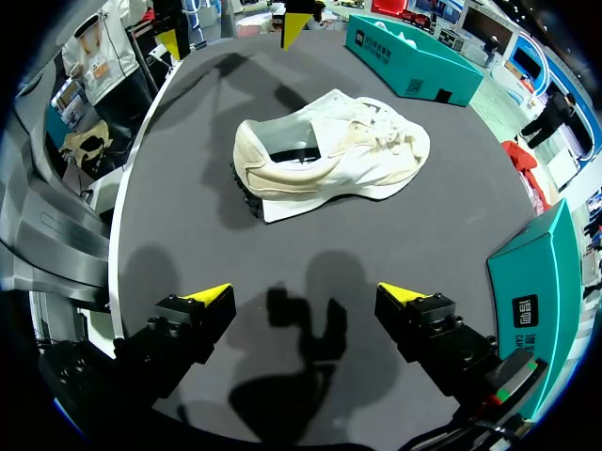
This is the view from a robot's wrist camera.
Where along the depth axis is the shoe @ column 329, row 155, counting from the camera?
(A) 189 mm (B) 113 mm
A
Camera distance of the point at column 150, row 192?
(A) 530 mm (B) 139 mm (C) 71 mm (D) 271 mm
D
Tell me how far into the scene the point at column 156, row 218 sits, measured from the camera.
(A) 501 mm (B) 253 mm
B
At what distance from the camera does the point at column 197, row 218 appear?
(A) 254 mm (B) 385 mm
A
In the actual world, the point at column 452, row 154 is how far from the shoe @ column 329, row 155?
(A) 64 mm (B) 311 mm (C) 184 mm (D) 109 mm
B
